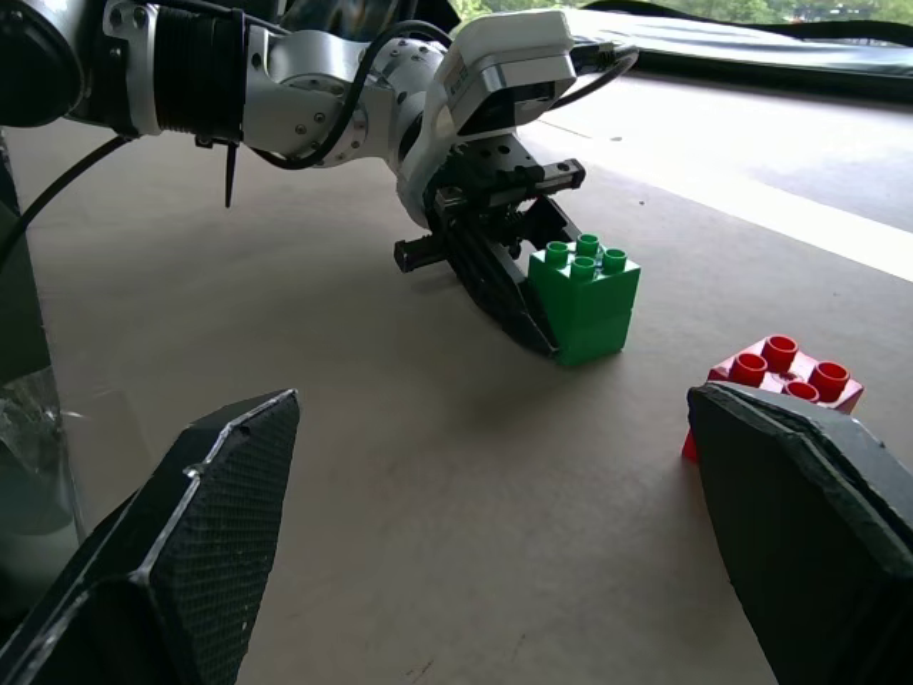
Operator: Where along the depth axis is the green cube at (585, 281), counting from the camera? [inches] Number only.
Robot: 8.6
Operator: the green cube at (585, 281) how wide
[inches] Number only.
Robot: 1.5
